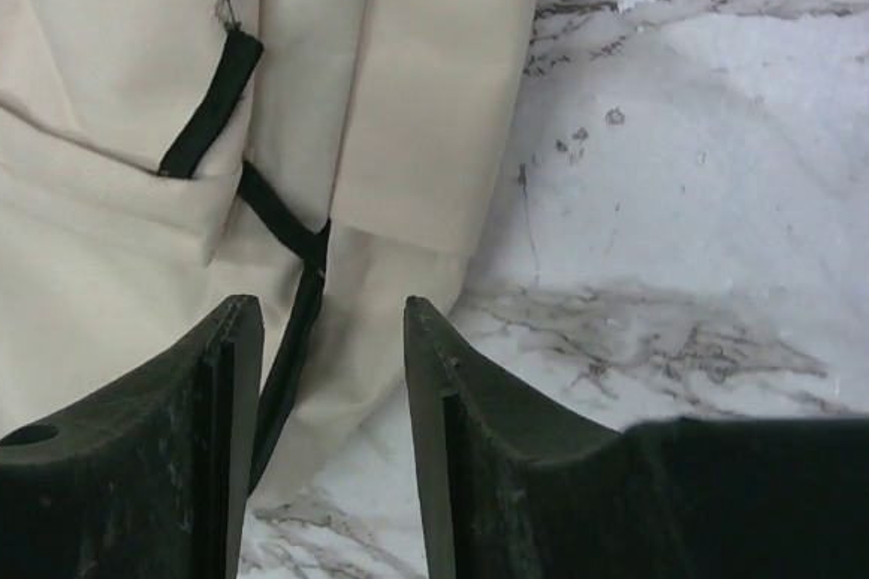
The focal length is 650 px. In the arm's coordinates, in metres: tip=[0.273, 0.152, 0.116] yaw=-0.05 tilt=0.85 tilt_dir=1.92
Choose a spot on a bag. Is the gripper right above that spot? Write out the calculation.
Bag: pixel (71, 169)
Spot straight below the gripper: (435, 259)
Offset right in the image ≈ -0.103 m
Offset up in the image ≈ 0.032 m
Image right, in the arm's axes = (cos(yaw), sin(yaw)) = (cos(-0.05), sin(-0.05)) = (0.999, -0.050)
Image up, in the arm's axes = (-sin(yaw), cos(yaw)) = (0.050, 0.999)
Move = offset right * image right + offset up * image up = -0.103 * (0.999, -0.050) + 0.032 * (0.050, 0.999) = (-0.101, 0.037) m
Goal = tip + move = (0.273, 0.152) + (-0.101, 0.037) = (0.172, 0.189) m
Length of the move = sqrt((-0.101)^2 + 0.037^2) = 0.108 m
Lined up (within 0.02 m)? 0.108 >= 0.02, so no
